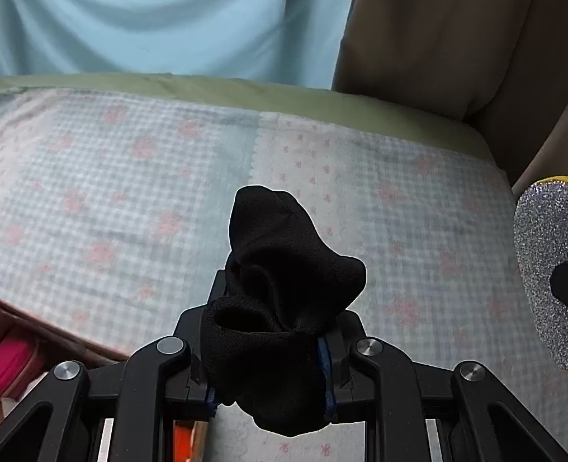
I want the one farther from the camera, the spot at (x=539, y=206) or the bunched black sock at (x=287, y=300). the spot at (x=539, y=206)
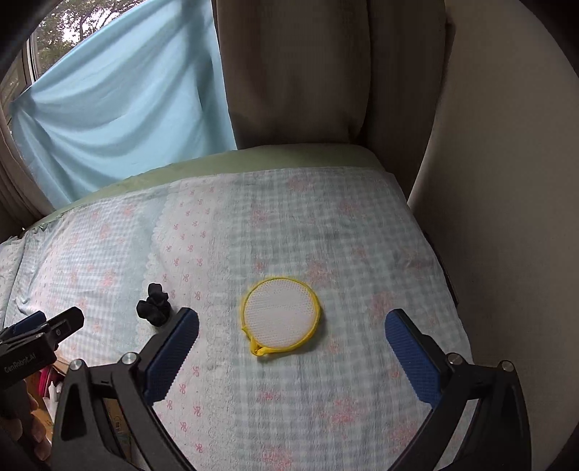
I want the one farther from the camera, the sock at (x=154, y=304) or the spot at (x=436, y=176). the spot at (x=436, y=176)
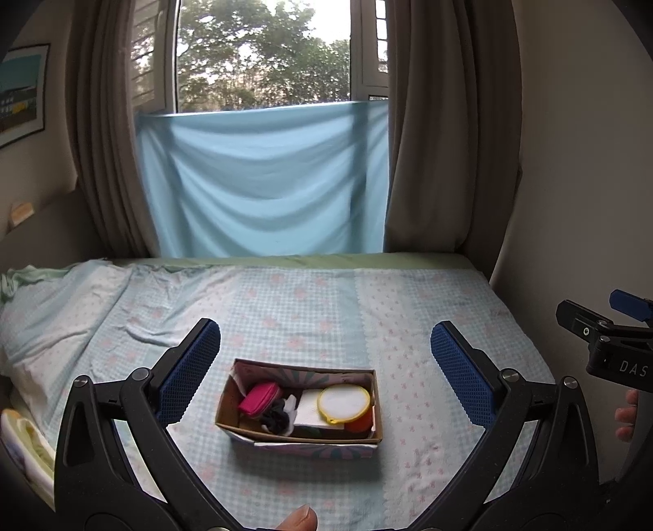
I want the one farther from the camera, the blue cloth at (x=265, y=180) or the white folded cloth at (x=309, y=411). the blue cloth
